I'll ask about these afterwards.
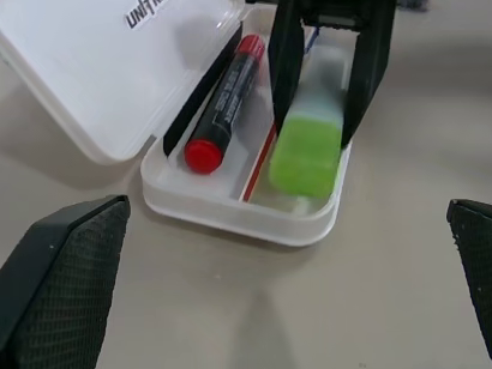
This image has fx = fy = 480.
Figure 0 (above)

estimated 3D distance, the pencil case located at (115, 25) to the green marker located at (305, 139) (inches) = 4
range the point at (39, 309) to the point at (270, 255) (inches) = 6
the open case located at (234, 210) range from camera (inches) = 8
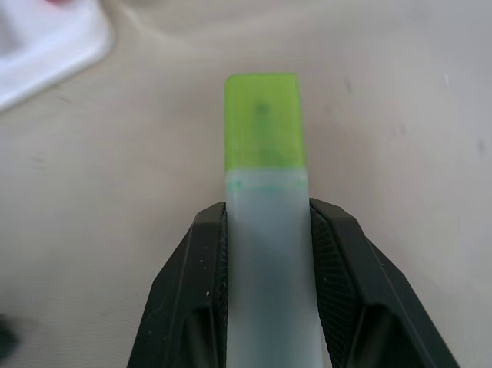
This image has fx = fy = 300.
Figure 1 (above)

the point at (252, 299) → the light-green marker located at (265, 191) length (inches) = 1
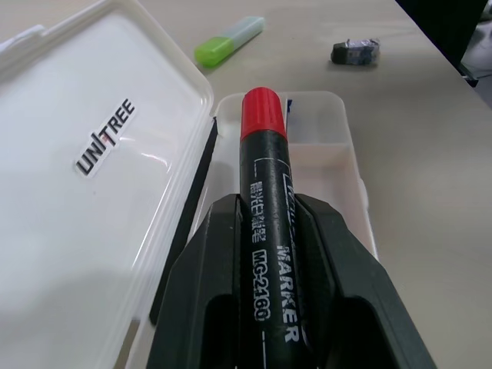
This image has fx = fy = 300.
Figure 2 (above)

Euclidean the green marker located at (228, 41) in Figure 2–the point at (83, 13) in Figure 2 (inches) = 7
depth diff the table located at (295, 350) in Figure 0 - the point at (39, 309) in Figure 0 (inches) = 4
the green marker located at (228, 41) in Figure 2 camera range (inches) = 11
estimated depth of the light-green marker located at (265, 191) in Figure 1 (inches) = 3
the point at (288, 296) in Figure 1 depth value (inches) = 3
